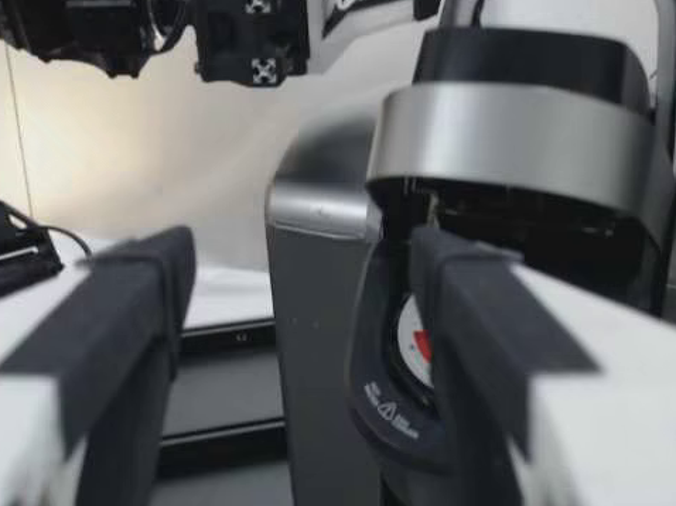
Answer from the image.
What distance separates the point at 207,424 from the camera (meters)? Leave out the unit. 0.686
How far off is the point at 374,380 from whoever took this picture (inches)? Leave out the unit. 12.2
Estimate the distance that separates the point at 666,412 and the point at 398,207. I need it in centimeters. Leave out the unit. 28.9
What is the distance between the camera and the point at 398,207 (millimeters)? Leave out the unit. 354
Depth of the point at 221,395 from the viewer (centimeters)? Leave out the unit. 72.5
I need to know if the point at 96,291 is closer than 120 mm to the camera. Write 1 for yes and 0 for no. 1
